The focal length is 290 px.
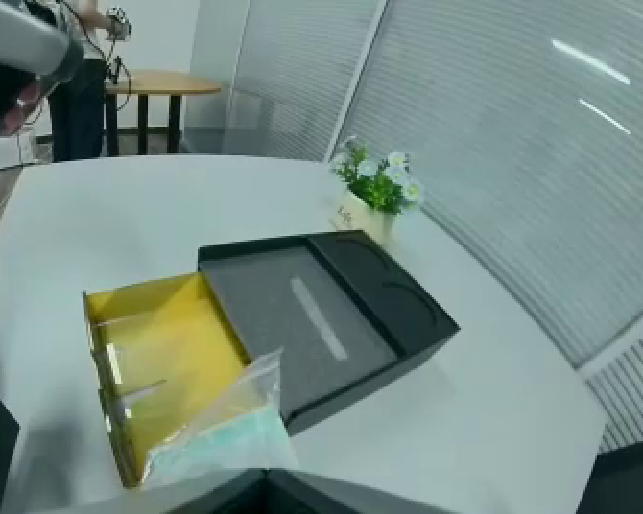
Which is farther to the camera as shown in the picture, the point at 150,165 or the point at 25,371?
the point at 150,165

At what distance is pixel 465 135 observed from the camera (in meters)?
0.81

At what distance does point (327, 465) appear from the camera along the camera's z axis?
0.23 meters

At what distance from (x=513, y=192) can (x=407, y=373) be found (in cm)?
62.1

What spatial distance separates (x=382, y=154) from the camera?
1037 millimetres

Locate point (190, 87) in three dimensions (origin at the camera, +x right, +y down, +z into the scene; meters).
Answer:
(-0.700, -1.015, 1.521)

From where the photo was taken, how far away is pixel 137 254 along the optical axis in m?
0.36

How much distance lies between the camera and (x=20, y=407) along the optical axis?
0.495 feet

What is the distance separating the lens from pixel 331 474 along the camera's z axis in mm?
221

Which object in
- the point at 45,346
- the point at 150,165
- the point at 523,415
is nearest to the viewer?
the point at 45,346

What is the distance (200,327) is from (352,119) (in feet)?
3.46

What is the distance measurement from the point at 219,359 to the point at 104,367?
0.380ft

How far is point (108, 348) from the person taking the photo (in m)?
0.23

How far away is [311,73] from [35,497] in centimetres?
151.7

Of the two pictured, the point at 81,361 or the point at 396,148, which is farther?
the point at 396,148

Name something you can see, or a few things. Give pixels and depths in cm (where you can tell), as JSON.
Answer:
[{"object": "drawer", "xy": [162, 353], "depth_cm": 25.2}, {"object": "bag", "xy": [214, 428]}]

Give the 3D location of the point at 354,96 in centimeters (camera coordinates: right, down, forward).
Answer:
(13.4, -60.6, 108.9)

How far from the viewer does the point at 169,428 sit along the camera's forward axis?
0.20m
